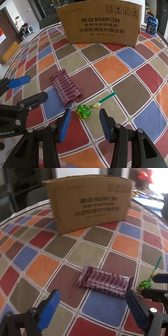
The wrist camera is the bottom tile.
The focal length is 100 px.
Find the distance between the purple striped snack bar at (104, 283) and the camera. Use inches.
6.3 in.
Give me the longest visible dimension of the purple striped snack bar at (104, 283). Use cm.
8.9 cm.
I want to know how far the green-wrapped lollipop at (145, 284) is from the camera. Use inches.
5.6 in.
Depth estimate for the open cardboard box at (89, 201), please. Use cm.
19.3 cm.
